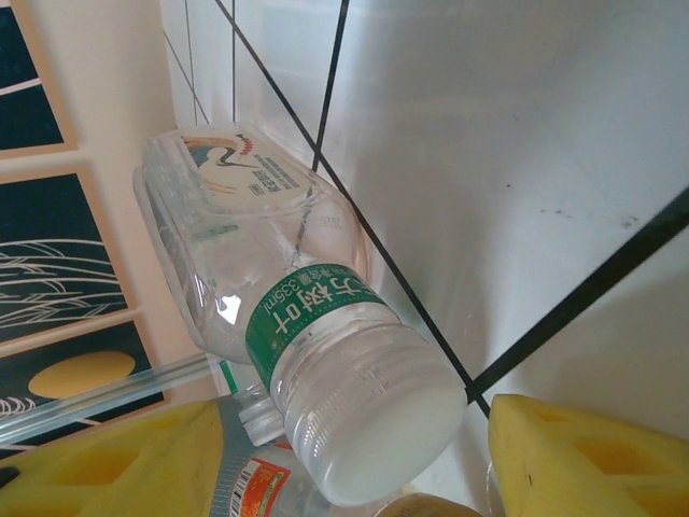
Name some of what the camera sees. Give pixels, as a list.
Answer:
- green-banded clear bottle (312, 324)

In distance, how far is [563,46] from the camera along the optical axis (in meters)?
0.068

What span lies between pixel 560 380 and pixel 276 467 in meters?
0.140

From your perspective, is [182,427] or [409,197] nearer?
[182,427]

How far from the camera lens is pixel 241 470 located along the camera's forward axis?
0.684ft

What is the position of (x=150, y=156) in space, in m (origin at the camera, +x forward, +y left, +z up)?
(0.170, 0.078, 0.043)

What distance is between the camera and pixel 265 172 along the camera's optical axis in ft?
0.494

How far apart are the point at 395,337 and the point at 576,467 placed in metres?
0.045

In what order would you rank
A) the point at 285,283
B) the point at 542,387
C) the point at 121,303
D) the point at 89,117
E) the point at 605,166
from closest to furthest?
the point at 605,166 → the point at 542,387 → the point at 285,283 → the point at 89,117 → the point at 121,303

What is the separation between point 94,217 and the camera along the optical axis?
0.553 m

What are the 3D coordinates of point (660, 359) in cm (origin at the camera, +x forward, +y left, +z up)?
(6.7, -5.1, -1.5)

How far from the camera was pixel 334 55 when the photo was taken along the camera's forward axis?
132mm

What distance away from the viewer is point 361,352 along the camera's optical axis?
94 mm

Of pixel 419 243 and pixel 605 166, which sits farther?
pixel 419 243

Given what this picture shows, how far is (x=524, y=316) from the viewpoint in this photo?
0.091 meters

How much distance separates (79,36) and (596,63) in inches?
18.35

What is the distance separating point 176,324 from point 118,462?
82.9 centimetres

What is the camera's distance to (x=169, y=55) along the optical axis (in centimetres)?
38.4
